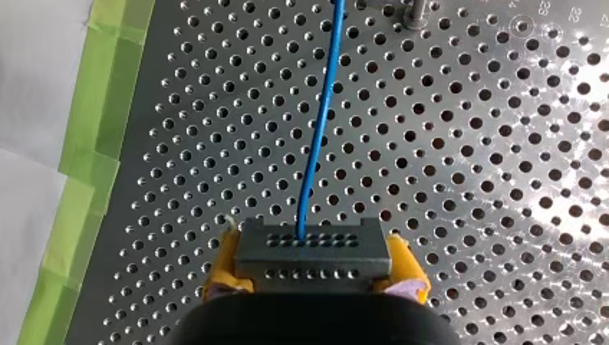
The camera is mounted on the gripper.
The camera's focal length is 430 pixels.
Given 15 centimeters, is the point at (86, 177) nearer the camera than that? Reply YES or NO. NO
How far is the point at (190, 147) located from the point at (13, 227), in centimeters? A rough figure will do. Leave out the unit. 17
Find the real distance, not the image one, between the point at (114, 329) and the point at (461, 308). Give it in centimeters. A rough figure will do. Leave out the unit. 28
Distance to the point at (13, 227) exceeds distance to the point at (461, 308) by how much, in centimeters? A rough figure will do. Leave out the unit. 5
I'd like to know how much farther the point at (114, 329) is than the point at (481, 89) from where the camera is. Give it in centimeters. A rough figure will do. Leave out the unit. 5
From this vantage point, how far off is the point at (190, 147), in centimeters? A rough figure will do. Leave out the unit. 34
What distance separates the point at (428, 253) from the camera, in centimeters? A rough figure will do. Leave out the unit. 31
